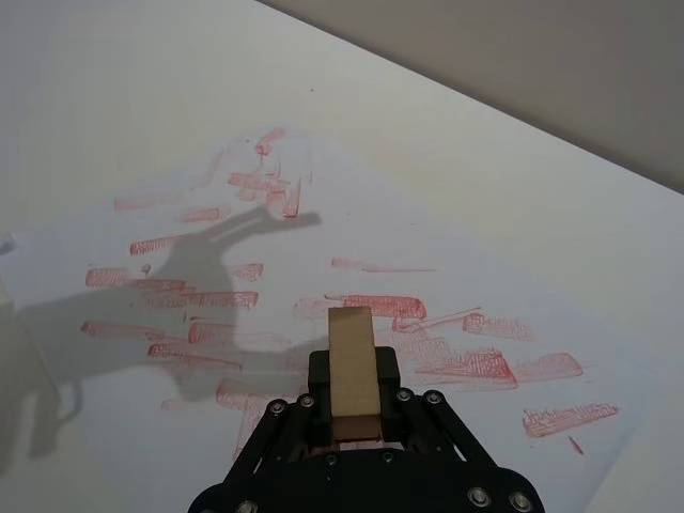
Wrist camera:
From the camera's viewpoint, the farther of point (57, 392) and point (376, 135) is point (376, 135).
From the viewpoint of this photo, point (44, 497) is 6.6 inches away.
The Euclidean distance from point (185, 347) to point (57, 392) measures 2.4 inches.
